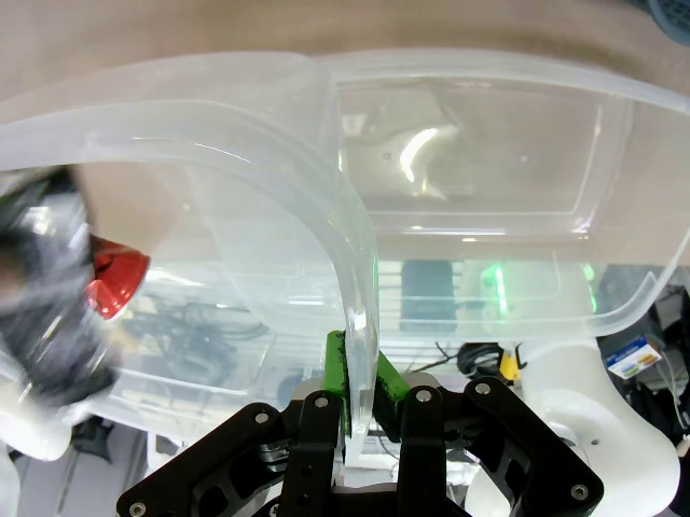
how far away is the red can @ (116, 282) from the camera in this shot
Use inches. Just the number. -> 11.3
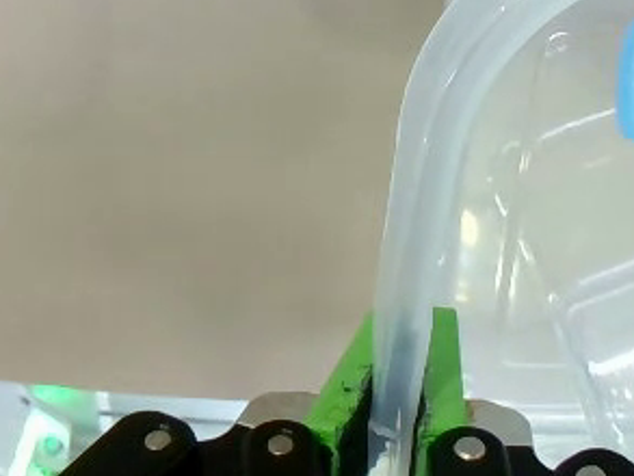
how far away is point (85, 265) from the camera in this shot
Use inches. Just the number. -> 15.5
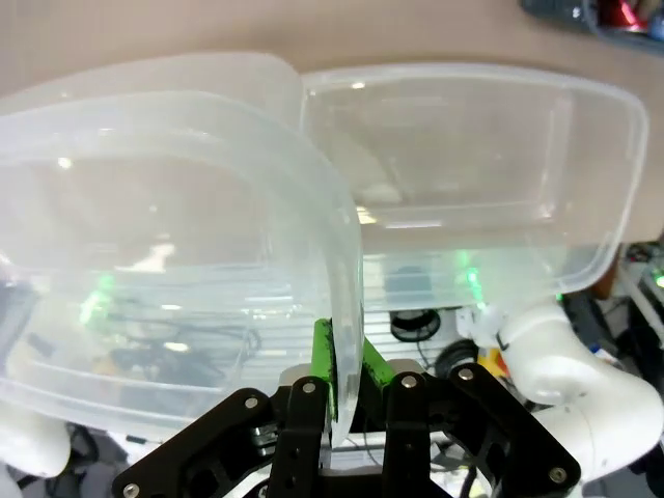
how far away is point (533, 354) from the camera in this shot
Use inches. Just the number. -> 16.8
